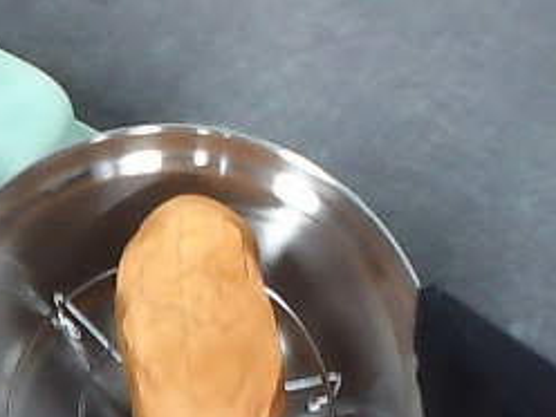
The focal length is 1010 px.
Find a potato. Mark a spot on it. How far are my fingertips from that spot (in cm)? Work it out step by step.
Where the fingertips would meet: at (169, 324), depth ≈ 12.3 cm
Potato: at (200, 341), depth ≈ 29.5 cm
Forward = object depth − fingertip depth = 29.5 − 12.3 = 17.2 cm
Right of the fingertips ≈ 1.0 cm
Down from the fingertips ≈ 4.7 cm
Distance = √(forward² + right² + down²) = √(17.2² + 1.0² + 4.7²) = 17.9 cm
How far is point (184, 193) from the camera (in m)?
0.333
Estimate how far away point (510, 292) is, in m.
0.451
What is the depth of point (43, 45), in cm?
53.0
